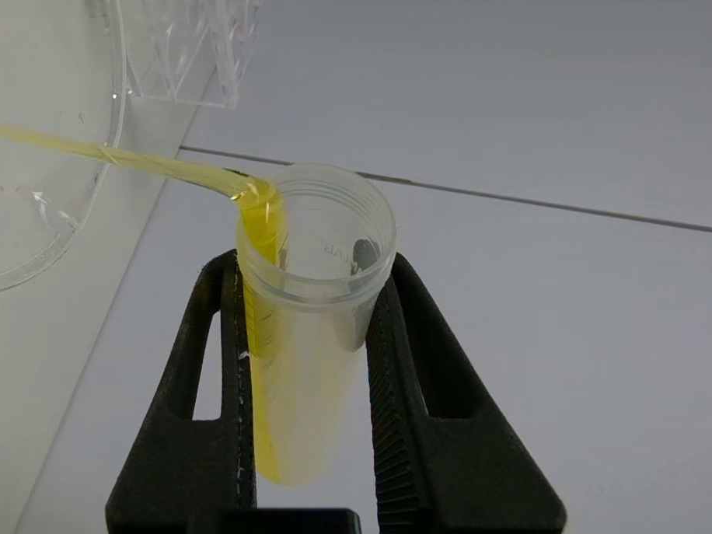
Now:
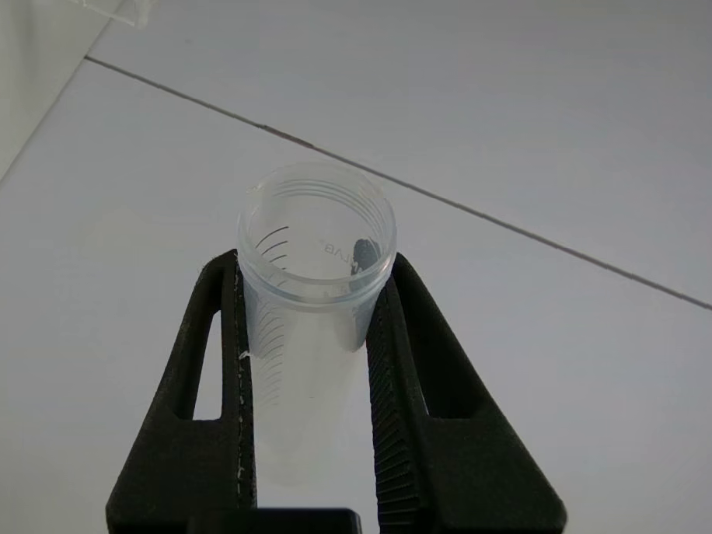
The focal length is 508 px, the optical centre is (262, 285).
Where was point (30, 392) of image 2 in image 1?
hidden
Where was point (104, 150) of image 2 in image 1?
[211, 228]
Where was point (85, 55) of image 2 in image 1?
[179, 145]
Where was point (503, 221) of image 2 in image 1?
[644, 219]
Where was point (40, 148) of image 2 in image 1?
[153, 238]
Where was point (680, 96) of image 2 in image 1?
out of view
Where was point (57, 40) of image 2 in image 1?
[156, 137]
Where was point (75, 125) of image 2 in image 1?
[180, 210]
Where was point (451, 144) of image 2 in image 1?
[562, 151]
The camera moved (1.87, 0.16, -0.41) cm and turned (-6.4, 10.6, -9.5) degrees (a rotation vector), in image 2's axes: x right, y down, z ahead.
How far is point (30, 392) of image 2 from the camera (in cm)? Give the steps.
Match in image 1: hidden, so can't triangulate
Depth by eye ≈ 31.4 cm
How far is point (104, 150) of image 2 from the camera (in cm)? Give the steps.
Match in image 1: (211, 228)
Lens distortion: small
With the camera's turn undone = (211, 228) rotated by (6.4, -10.6, 9.5) degrees = (127, 150)
Shift in x = 127 - 104 = 23 px
Pixels from centre = 127 - 262 = -135 px
Depth = (focal length * move right - pixels from centre * move ahead) / shift = (508 * 1.87 - (-135) * (-0.41)) / 23 = (949.96 - 55.35) / 23 = 894.61 / 23 = 38.9 cm
